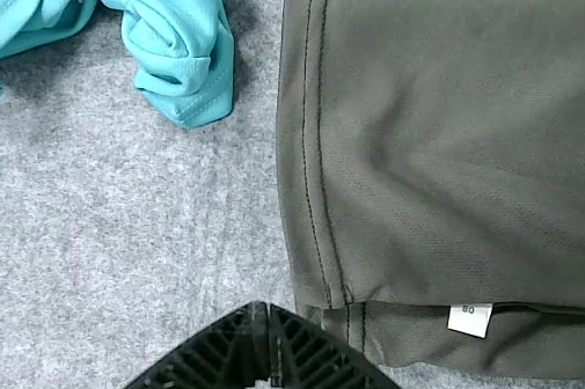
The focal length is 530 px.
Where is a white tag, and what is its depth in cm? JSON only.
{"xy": [469, 320], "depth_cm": 21.2}
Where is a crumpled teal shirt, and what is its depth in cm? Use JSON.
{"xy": [168, 38], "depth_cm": 19.9}
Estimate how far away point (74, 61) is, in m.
0.253
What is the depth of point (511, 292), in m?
0.207
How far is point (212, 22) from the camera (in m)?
0.210
